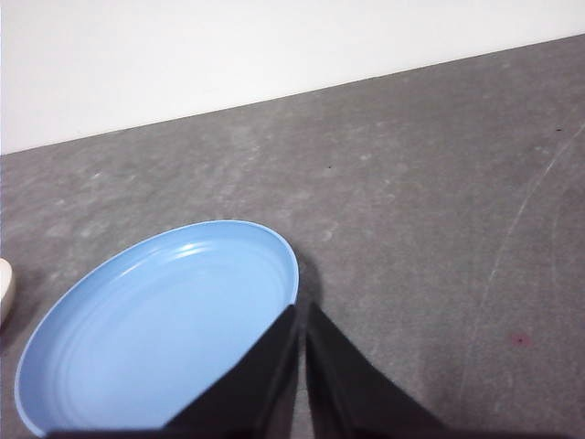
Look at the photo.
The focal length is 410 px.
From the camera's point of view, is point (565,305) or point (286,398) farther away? point (565,305)
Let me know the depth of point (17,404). 0.244 metres
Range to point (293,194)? 0.429 metres
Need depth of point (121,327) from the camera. 0.312 metres
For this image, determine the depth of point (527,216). 0.311 metres
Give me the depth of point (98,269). 0.349 metres
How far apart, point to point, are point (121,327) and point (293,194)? 0.205 metres
